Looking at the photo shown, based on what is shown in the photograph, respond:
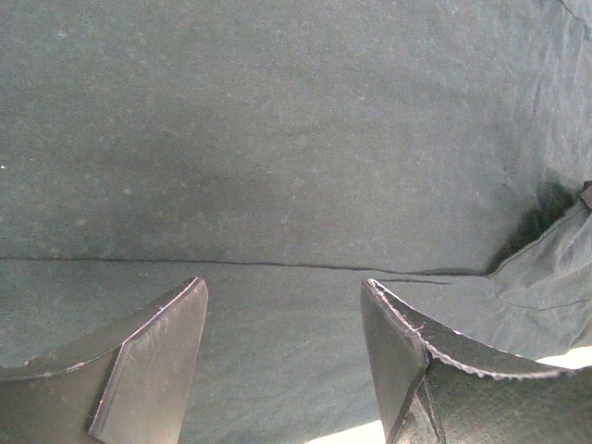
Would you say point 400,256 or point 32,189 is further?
point 400,256

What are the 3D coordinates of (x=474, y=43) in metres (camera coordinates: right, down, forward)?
(0.116, -0.123, 0.241)

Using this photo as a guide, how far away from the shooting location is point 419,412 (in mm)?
78

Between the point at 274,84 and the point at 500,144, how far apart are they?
0.202 meters

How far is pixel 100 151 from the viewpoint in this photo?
152mm

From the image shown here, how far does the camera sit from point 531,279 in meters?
0.377

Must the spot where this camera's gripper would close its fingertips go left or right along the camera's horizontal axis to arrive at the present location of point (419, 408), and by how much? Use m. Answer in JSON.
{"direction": "right", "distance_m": 0.034}

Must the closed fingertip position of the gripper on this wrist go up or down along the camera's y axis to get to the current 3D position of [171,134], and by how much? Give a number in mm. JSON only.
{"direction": "up", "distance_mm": 66}

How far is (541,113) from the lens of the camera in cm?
30.2

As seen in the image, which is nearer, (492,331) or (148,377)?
(148,377)

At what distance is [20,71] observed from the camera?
0.132 m

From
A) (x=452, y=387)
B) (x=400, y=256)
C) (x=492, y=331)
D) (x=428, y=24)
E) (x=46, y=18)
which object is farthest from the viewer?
(x=492, y=331)

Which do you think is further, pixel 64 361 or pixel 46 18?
pixel 46 18

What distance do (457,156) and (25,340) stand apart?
0.279m

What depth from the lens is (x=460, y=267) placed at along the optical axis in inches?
12.10

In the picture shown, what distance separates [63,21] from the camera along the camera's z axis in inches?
5.29

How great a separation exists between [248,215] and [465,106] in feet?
0.576

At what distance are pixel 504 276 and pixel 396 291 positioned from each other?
0.484ft

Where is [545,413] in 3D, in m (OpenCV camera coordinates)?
(0.030, 0.023, 0.044)

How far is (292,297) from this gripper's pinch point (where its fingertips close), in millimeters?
79

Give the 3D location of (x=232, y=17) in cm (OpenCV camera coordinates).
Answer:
(-3.2, -9.5, 16.3)

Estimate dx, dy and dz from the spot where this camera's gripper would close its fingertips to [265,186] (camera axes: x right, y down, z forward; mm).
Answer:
(-12, -45, 47)

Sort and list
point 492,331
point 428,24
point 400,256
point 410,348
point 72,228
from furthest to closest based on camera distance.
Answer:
point 492,331
point 400,256
point 428,24
point 72,228
point 410,348

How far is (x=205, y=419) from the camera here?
218mm

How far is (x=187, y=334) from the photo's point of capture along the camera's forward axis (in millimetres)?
121

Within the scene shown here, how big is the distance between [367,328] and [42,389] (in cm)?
10.2

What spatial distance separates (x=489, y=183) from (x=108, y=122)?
27.5 centimetres
